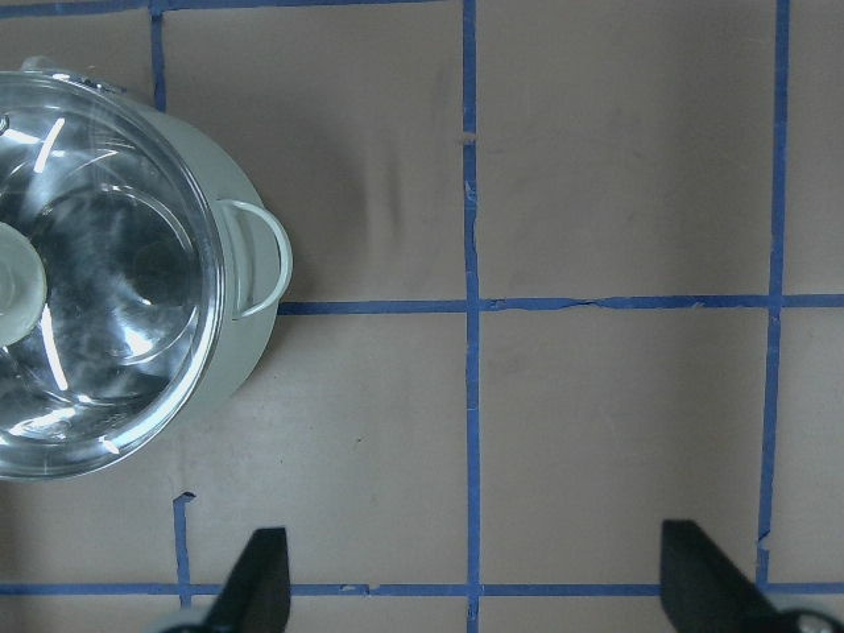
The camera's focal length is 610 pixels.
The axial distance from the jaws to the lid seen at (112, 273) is 297 mm.
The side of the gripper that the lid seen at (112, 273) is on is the left.
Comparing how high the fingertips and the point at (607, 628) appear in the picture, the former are higher.
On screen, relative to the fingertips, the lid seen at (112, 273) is higher.
